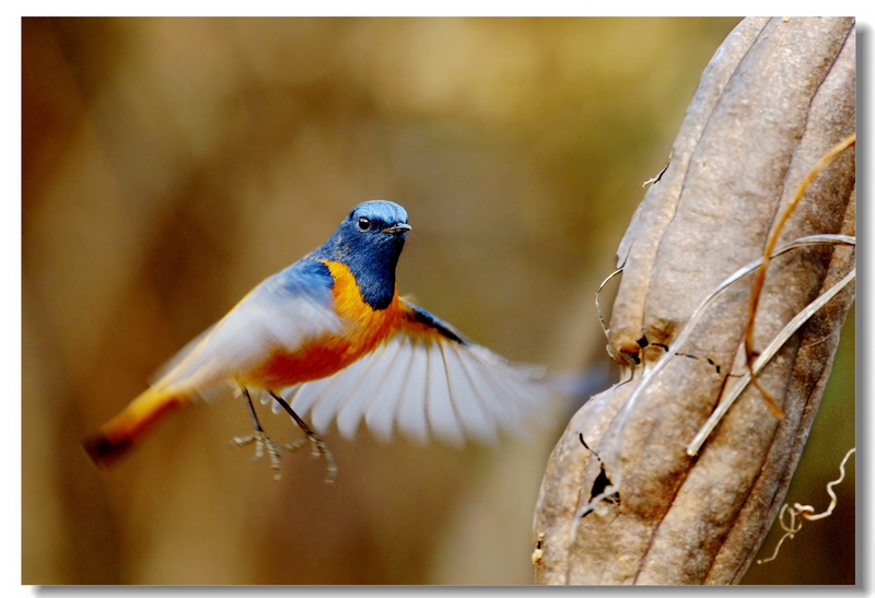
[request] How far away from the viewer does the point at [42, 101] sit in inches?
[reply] 17.4 inches
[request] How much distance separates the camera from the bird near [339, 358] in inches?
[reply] 16.2 inches
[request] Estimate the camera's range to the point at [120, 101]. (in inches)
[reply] 17.6 inches
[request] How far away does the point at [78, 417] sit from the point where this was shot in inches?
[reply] 16.9 inches
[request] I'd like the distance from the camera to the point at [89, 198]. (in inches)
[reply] 17.3 inches
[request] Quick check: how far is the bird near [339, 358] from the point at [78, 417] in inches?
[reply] 3.9 inches
